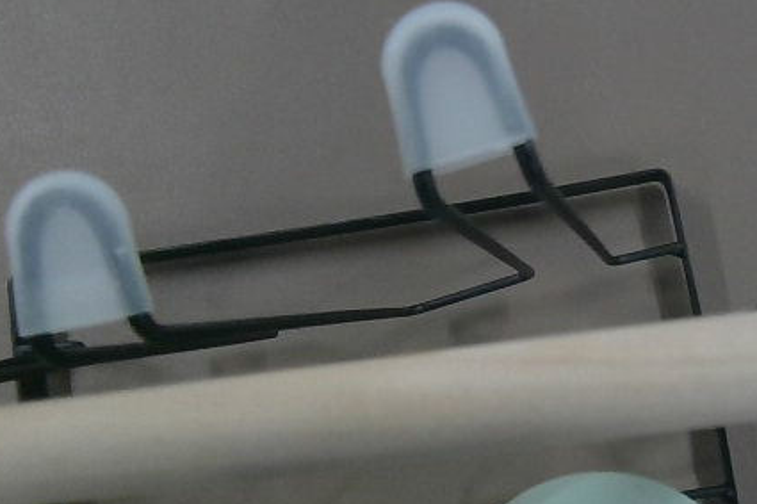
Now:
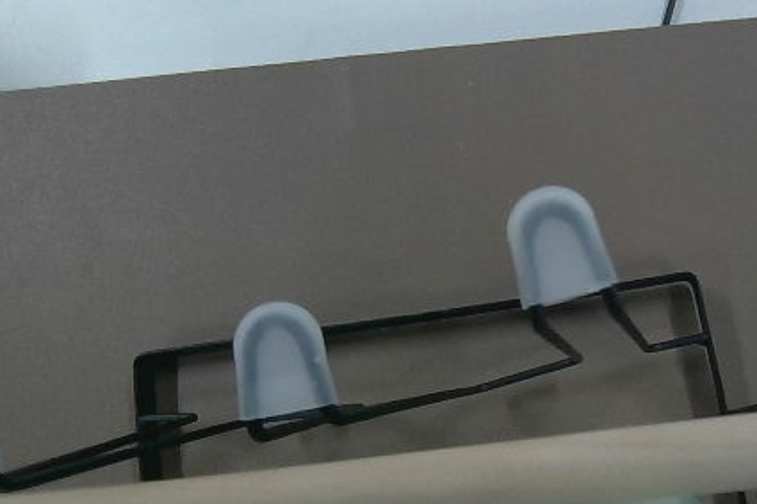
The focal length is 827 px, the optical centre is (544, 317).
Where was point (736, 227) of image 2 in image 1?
[718, 117]
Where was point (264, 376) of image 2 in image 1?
[50, 275]
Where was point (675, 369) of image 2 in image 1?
[646, 286]
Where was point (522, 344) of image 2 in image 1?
[465, 261]
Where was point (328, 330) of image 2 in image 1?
[238, 243]
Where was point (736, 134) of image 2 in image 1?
[719, 5]
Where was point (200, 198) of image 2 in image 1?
[85, 89]
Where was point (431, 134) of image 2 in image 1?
[357, 9]
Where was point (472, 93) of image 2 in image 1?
out of view
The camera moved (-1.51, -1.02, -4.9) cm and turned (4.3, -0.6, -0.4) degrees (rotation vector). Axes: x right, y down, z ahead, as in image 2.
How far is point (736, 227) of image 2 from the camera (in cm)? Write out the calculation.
In image 1: (718, 117)
Lens distortion: small
With the camera's turn undone = (718, 117) rotated by (-4.3, 0.6, 0.4) degrees = (726, 182)
Disparity in y = 182 - 227 = -45 px
Pixels from centre = 182 - 317 = -135 px
Depth = (focal length * move down - pixels from centre * move ahead) / disparity = (827 * (-1.02) - (-135) * (-4.9)) / (-45) = (-843.54 - 661.5) / (-45) = -1505.04 / (-45) = 33.4 cm
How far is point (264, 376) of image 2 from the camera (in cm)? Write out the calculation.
In image 1: (50, 275)
Lens distortion: small
With the camera's turn undone = (50, 275) rotated by (-4.3, 0.6, 0.4) degrees = (62, 334)
Disparity in x = 62 - 264 = -202 px
Pixels from centre = 62 - 544 = -482 px
Depth = (focal length * move right - pixels from centre * move ahead) / disparity = (827 * (-1.51) - (-482) * (-4.9)) / (-202) = (-1248.77 - 2361.8) / (-202) = -3610.57 / (-202) = 17.9 cm
